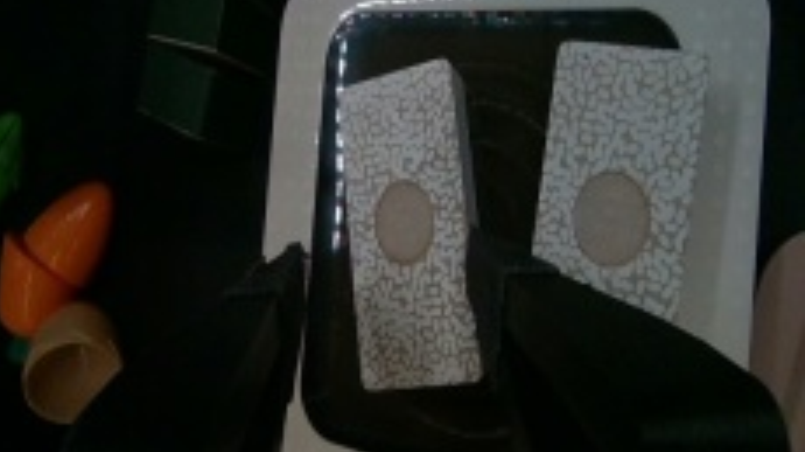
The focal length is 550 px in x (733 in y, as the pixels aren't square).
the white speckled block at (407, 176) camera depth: 164 mm
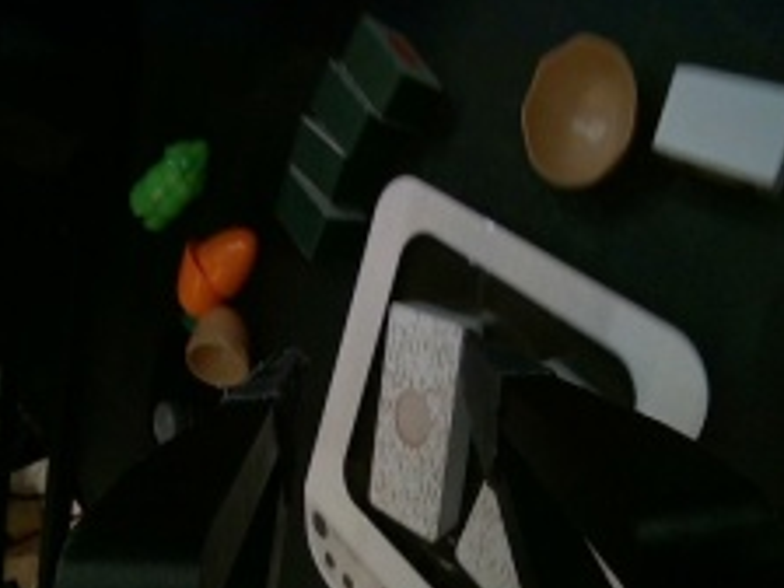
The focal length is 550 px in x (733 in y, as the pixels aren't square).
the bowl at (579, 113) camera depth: 227 mm
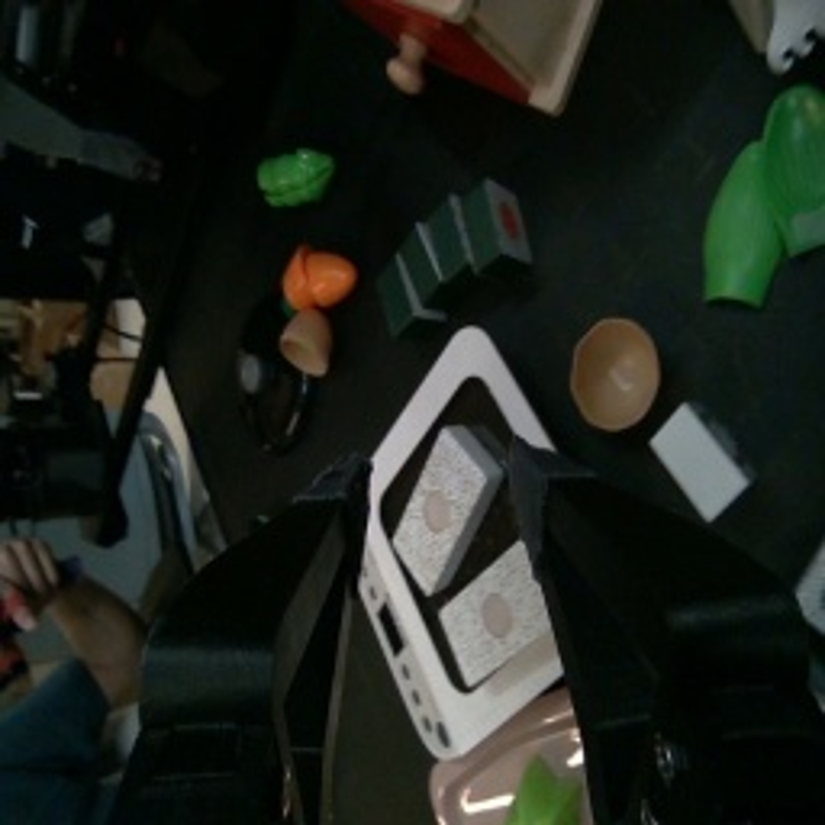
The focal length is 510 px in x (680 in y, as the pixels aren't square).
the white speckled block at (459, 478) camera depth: 289 mm
